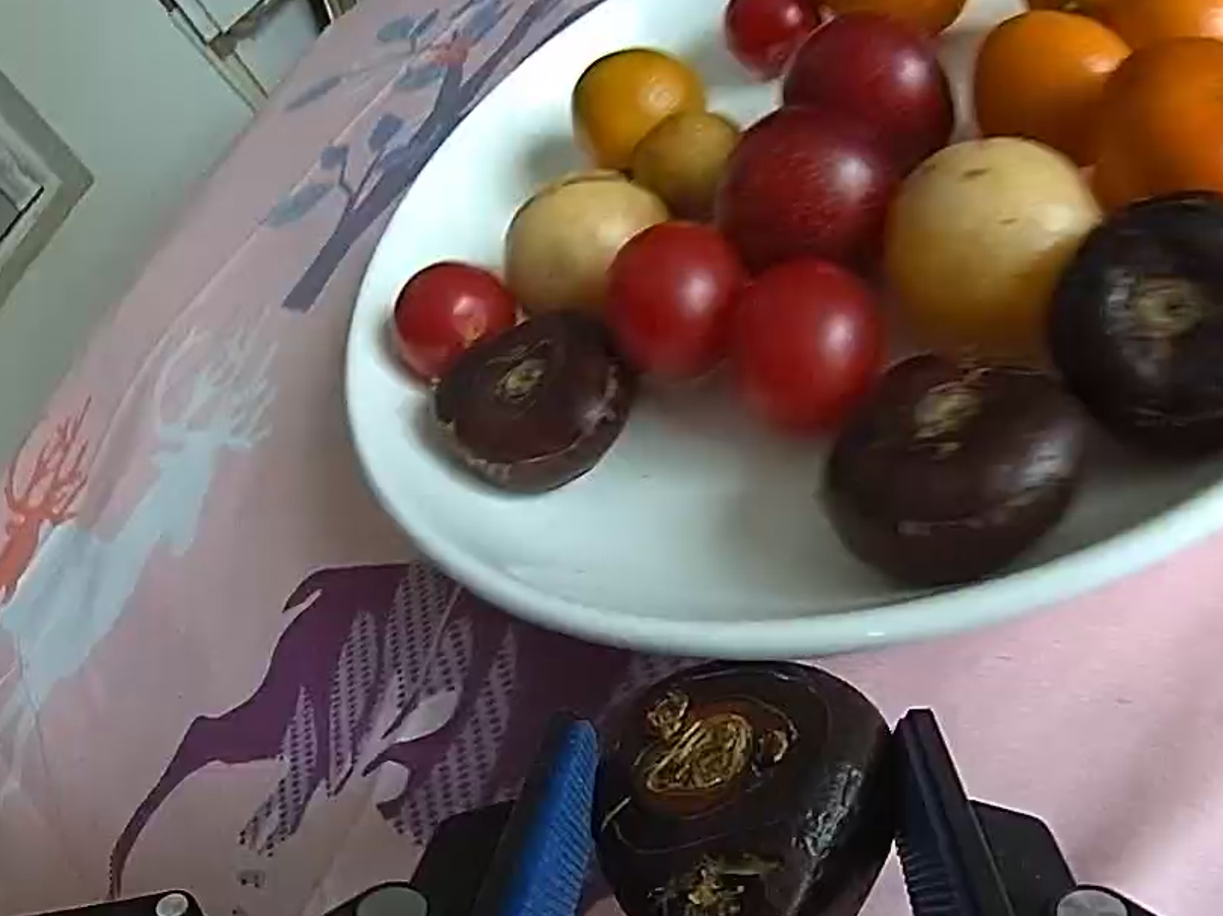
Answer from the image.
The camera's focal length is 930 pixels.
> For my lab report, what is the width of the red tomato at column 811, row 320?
I'd put it at 2.7 cm.
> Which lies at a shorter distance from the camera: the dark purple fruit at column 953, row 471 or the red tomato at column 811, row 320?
The dark purple fruit is closer to the camera.
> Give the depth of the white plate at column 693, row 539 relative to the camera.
Looks like 17.2 cm.
